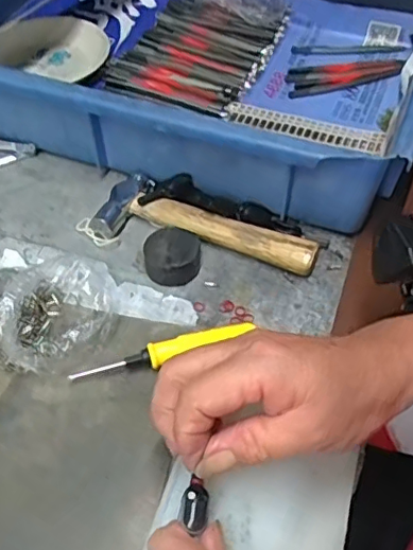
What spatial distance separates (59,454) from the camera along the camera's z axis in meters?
0.326

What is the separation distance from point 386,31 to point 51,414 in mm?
476

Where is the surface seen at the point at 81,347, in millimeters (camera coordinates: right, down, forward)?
(-79, 45, 367)

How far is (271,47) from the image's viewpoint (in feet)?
1.876

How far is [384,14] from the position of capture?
58.1 cm

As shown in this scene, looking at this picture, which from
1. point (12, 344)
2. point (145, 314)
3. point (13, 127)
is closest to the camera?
point (12, 344)

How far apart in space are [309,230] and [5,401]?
0.242 metres

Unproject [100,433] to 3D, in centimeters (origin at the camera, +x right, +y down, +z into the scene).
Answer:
(-6.1, 9.2, 33.6)

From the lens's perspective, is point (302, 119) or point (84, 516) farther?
point (302, 119)

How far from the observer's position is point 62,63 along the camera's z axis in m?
0.569

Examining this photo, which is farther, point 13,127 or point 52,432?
point 13,127

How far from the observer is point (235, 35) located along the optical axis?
1.869 feet

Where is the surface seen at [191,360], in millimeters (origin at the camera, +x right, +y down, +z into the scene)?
(-7, 41, 283)

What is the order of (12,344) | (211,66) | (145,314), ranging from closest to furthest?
(12,344)
(145,314)
(211,66)

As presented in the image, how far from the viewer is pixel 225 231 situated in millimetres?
420

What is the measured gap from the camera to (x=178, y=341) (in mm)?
364

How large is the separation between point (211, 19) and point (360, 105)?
0.164 m

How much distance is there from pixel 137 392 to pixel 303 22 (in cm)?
43.0

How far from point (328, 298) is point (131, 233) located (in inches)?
5.84

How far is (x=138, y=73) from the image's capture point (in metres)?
0.516

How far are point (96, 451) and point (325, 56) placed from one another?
43.2 centimetres

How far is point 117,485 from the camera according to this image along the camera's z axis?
1.041 feet

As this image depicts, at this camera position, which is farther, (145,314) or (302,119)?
(302,119)
